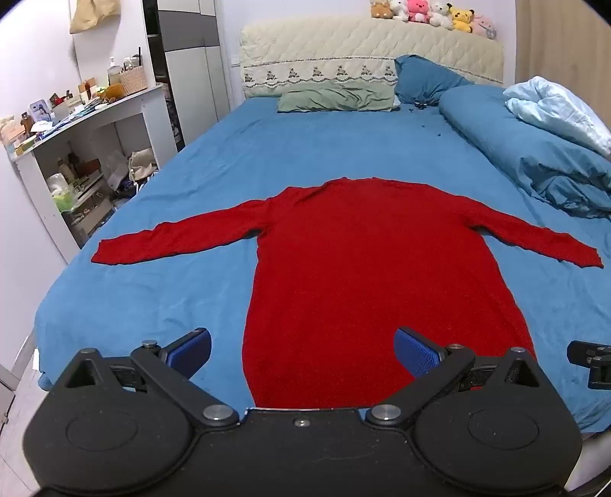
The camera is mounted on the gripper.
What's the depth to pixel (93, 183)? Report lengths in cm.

102.1cm

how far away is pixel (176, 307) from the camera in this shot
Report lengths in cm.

44.5cm

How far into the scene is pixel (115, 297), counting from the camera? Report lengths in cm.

46.1cm

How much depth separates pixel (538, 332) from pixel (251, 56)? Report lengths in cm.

115.8cm

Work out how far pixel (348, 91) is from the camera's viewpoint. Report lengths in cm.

129.3cm

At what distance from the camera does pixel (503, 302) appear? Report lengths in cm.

39.0cm

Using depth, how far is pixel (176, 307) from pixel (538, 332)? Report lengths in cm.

61.3cm

